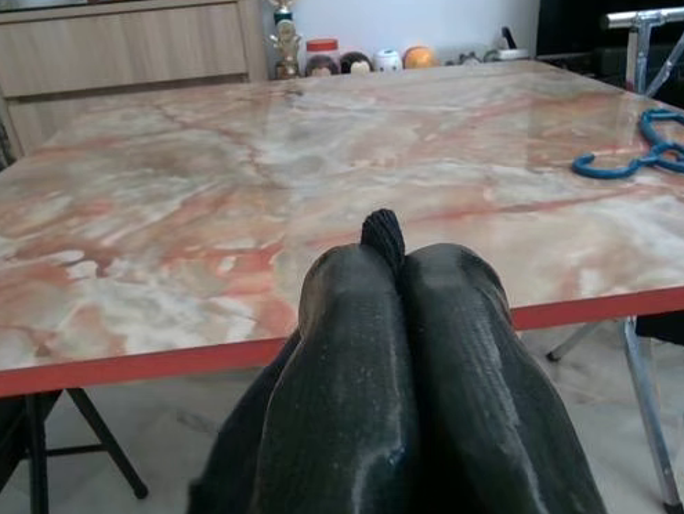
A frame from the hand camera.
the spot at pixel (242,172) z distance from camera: 611 millimetres
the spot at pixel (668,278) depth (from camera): 354 millimetres
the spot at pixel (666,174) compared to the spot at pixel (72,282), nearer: the spot at pixel (72,282)
